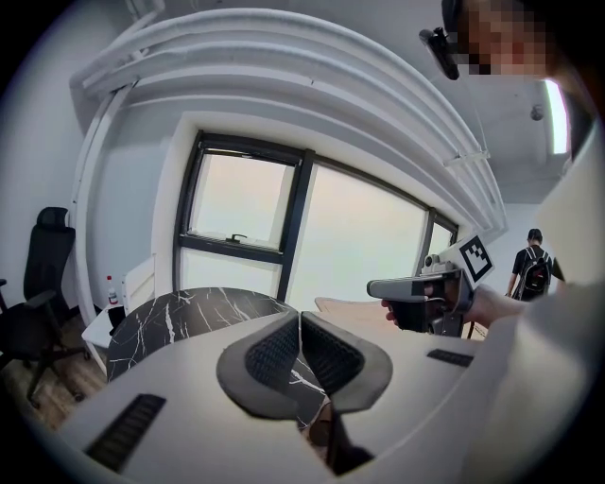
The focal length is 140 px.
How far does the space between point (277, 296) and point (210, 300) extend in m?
0.598

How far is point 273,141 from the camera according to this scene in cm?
100.7

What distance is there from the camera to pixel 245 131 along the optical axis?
89.7cm

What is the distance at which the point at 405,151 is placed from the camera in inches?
37.31

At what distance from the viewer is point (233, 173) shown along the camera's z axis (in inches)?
41.21

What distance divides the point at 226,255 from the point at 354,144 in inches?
50.96

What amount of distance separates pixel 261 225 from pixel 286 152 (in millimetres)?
635

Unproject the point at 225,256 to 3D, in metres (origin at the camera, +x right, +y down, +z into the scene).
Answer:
(-0.609, 0.121, 1.095)

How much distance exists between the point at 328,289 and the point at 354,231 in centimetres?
60.8

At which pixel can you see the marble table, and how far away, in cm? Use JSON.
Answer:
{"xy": [179, 318], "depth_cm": 43.4}

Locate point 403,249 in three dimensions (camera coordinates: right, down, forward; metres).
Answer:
(1.194, 0.082, 1.439)

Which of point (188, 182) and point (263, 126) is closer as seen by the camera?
point (263, 126)

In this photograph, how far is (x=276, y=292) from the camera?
3.775 feet

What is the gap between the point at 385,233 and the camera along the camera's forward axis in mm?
1365

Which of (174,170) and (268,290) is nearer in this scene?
(174,170)

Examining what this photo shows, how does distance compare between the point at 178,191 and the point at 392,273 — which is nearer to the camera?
the point at 178,191

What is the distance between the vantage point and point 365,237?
1.324 m

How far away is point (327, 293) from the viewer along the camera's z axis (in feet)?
4.312
